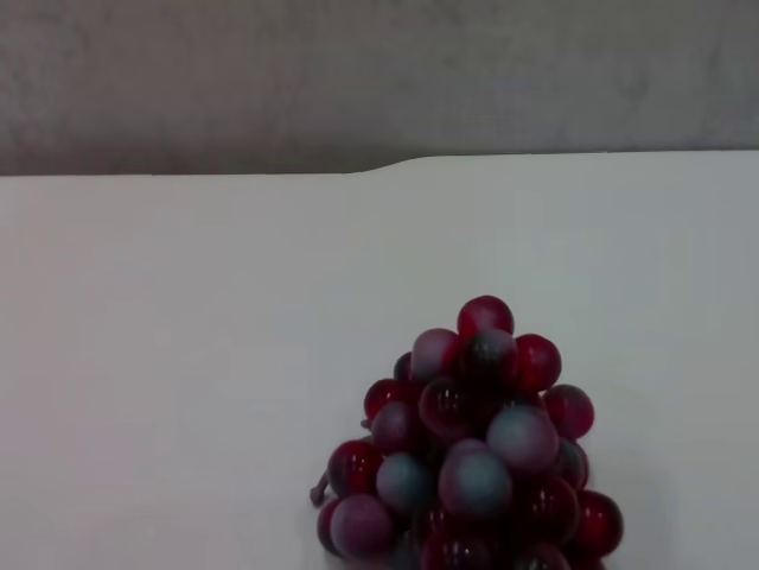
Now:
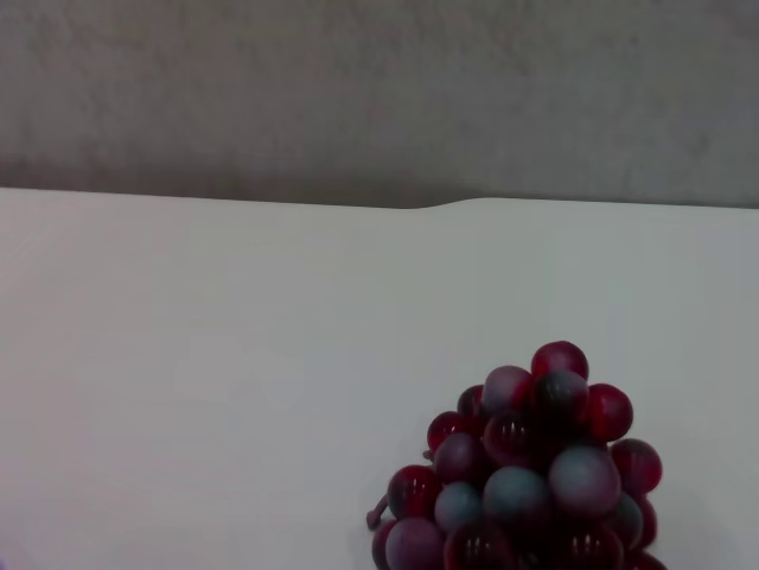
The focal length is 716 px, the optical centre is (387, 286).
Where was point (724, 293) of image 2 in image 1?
[658, 239]
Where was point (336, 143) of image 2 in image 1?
[269, 109]
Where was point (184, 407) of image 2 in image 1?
[122, 392]
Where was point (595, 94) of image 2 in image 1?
[527, 45]
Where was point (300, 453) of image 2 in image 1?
[241, 429]
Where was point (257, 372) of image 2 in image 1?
[197, 350]
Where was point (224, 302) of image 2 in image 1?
[161, 281]
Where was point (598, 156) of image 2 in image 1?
[533, 108]
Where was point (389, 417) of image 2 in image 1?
[330, 387]
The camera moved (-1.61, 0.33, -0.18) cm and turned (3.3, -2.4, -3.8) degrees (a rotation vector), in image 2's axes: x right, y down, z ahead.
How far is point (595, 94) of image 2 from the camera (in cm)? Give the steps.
Same point in image 1: (527, 45)
Lens distortion: small
Corrected for the turn = (527, 45) rotated by (-3.3, 2.4, 3.8) degrees = (570, 99)
Disparity in x = 570 - 595 = -25 px
Pixels from centre = 570 - 387 = 183 px
Depth = (focal length × move right - pixels from centre × move ahead) / disparity = (716 × (-1.61) - 183 × (-0.18)) / (-25) = (-1152.76 - (-32.94)) / (-25) = -1119.82 / (-25) = 44.8 cm
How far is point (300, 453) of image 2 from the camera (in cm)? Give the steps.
Same point in image 1: (241, 429)
Lens distortion: small
Corrected for the turn = (241, 429) rotated by (-3.3, 2.4, 3.8) degrees = (260, 462)
Disparity in x = 260 - 300 = -40 px
Pixels from centre = 260 - 387 = -127 px
Depth = (focal length × move right - pixels from centre × move ahead) / disparity = (716 × (-1.61) - (-127) × (-0.18)) / (-40) = (-1152.76 - 22.86) / (-40) = -1175.62 / (-40) = 29.4 cm
